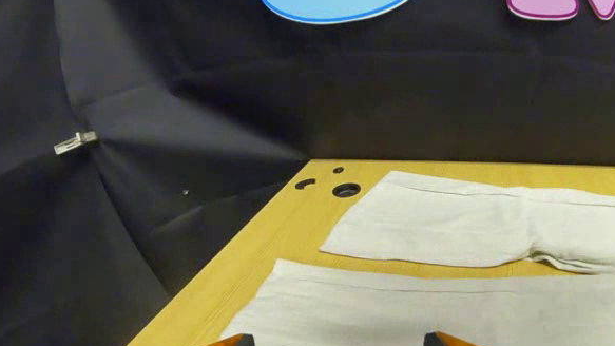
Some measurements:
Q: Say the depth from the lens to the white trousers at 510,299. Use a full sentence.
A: The camera sees the white trousers at 510,299 at a depth of 0.291 metres.
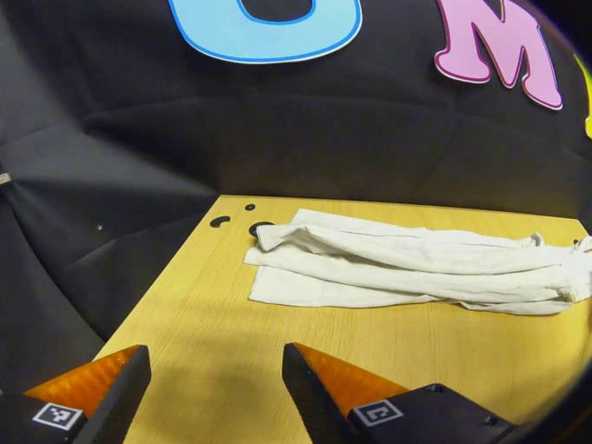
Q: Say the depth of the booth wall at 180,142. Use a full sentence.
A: The camera sees the booth wall at 180,142 at a depth of 0.505 metres.
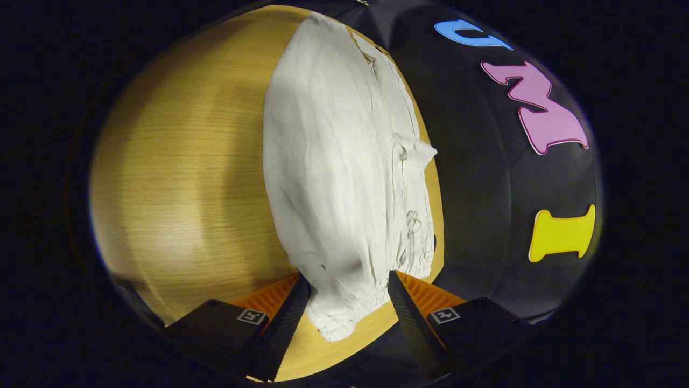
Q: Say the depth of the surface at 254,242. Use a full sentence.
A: The camera sees the surface at 254,242 at a depth of 0.109 metres.
